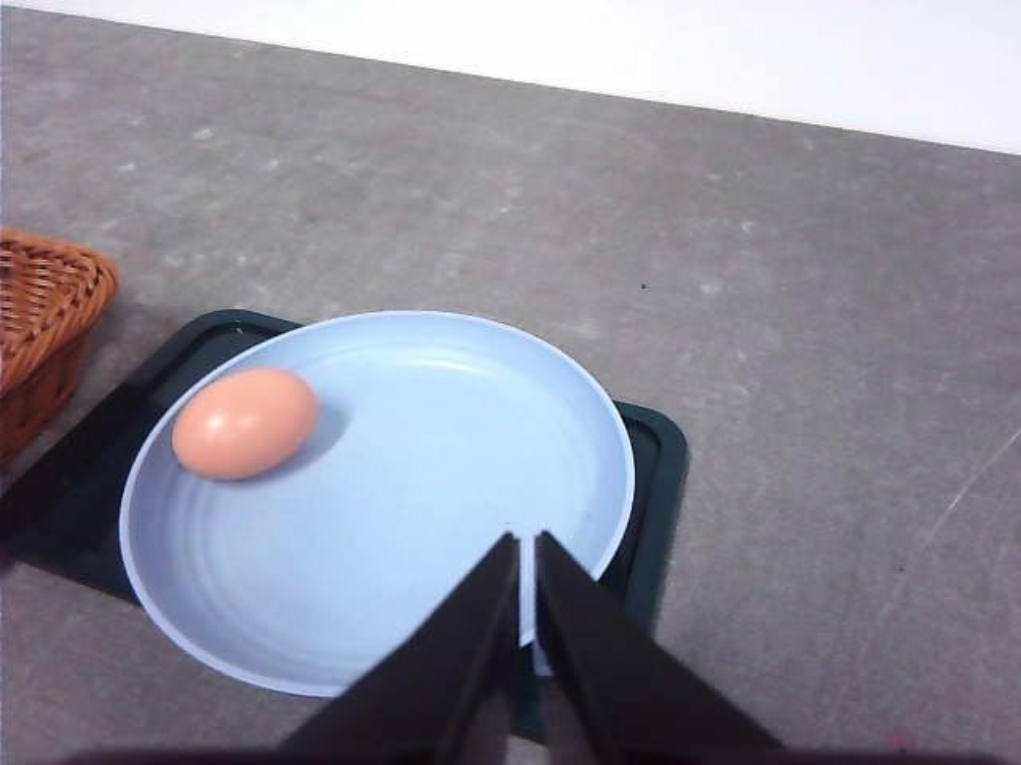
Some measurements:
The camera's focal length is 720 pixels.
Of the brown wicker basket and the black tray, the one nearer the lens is the black tray.
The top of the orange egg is 0.049 m above the table.
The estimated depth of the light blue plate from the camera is 0.332 m.
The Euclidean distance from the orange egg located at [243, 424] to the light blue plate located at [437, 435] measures 0.085 m.
